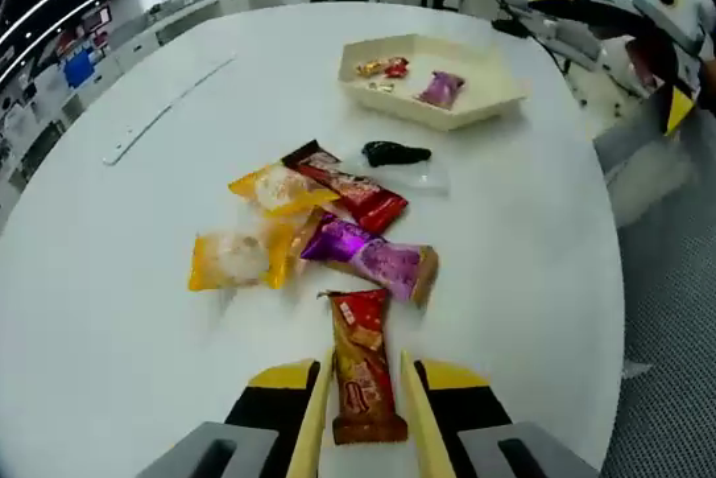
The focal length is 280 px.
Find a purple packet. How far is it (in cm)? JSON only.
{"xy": [344, 246], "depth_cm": 15.7}
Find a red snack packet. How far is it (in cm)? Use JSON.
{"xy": [373, 206], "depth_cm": 18.0}
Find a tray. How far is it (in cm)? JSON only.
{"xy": [491, 91], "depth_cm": 26.8}
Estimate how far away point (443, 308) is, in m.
0.15
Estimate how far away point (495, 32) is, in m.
0.45
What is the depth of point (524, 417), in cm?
11.6
